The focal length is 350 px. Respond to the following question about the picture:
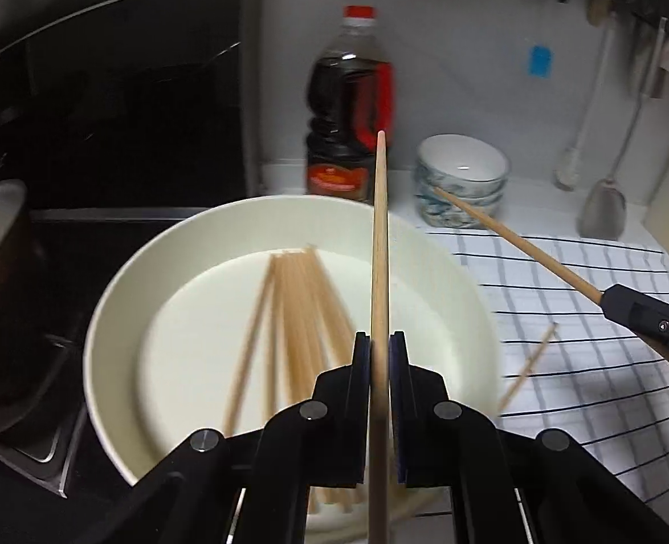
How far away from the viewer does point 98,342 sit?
202 millimetres

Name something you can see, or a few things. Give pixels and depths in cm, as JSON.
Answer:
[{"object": "white plate", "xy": [111, 329], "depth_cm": 22.3}, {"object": "sauce bottle", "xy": [348, 113], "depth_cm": 33.8}, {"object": "checked cloth", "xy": [607, 386], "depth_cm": 25.7}]

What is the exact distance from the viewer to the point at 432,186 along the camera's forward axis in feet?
1.254

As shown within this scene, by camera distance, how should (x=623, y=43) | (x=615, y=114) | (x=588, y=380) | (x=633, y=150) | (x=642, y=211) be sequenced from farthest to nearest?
(x=642, y=211) > (x=633, y=150) > (x=615, y=114) > (x=623, y=43) > (x=588, y=380)

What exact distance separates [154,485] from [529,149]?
555 millimetres

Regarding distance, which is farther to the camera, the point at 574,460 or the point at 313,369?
the point at 313,369

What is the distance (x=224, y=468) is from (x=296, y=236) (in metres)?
0.288

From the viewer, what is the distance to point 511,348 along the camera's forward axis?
0.984ft

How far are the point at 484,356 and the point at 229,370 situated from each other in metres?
0.187

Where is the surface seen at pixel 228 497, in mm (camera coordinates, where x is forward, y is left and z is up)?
(68, 27, -53)

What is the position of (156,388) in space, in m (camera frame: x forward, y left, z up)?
(0.234, 0.139, -0.090)

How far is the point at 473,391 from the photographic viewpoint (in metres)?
0.220

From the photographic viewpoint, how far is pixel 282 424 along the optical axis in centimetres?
7.7

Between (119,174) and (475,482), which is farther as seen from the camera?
(119,174)

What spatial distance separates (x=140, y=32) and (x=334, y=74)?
0.771ft

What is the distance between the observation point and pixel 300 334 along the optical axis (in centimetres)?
27.6

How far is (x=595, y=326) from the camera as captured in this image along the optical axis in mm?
315

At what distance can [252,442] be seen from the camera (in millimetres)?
78
